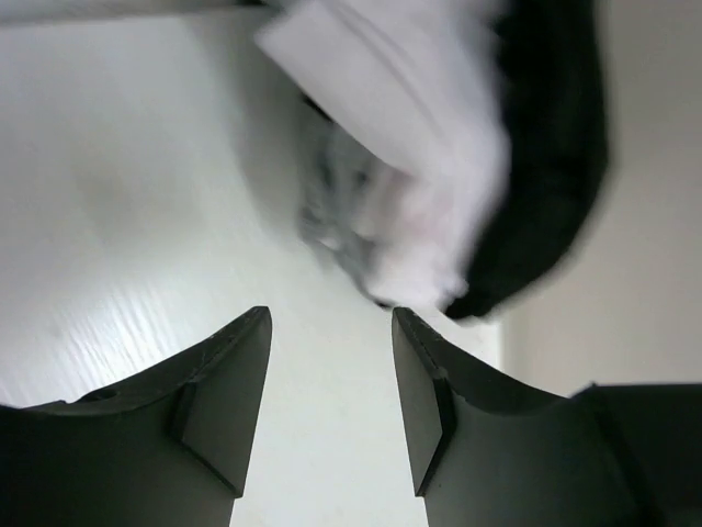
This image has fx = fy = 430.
In which lateral direction, left or right, does the thin white fabric garment at (400, 70) sit relative to the gripper?
Right
does the gripper need to shift right to line up with the black garment at (554, 115)
Yes
Tell me the along-axis distance from the gripper's tips to the thin white fabric garment at (400, 70). I need it in inches.
3.5 inches
How far ahead of the fingertips is the black garment at (554, 115), measured along the gripper's pointing direction in inches?
3.5 inches
